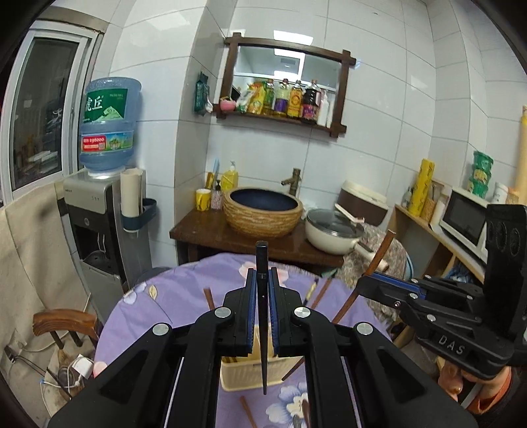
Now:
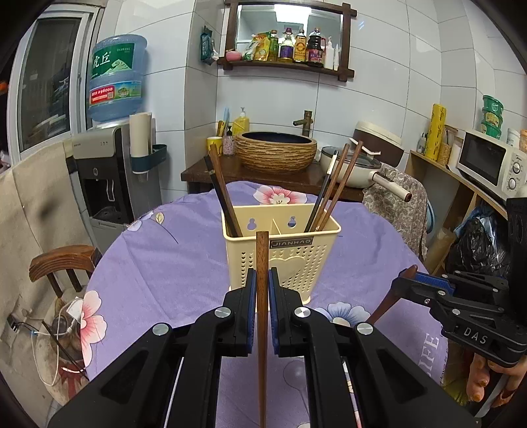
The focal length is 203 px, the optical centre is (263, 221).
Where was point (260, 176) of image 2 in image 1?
[246, 242]
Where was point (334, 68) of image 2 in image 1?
[327, 125]
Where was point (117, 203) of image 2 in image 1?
[107, 253]
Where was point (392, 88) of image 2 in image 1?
[382, 143]
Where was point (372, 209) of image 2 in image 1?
[351, 273]
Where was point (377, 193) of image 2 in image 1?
[357, 258]
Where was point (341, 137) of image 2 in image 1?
[327, 194]
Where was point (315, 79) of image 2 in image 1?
[306, 134]
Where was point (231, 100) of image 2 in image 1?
[221, 151]
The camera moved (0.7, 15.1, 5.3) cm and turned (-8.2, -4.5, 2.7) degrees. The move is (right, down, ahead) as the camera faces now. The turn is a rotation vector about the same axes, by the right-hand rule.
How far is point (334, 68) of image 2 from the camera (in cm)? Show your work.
Match in image 1: (327, 125)
Lens distortion: too large to triangulate
Depth by eye ≈ 81.5 cm
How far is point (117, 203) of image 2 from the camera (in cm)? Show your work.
Match in image 1: (107, 253)
Lens distortion: too large to triangulate
Depth by eye ≈ 69.7 cm
